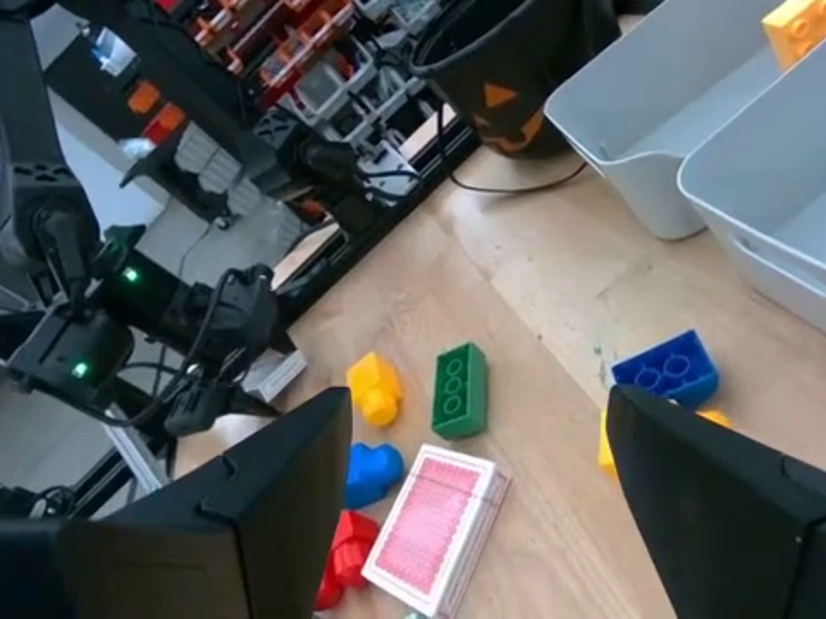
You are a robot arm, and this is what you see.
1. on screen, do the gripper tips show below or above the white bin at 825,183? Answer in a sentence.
The gripper tips appear below the white bin at 825,183 in the photo.
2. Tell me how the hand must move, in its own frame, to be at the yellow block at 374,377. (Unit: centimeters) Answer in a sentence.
The fingertips will meet the yellow block at 374,377 after a gripper-frame move of 5.1 cm to the left, 14.6 cm down and 29.9 cm forward.
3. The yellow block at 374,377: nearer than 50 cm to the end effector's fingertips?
yes
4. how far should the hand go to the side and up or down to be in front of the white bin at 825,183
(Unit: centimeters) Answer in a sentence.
The offset is 21.3 cm to the right and 1.6 cm up.
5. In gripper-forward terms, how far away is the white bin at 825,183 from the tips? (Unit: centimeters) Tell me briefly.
Approximately 21.8 cm.
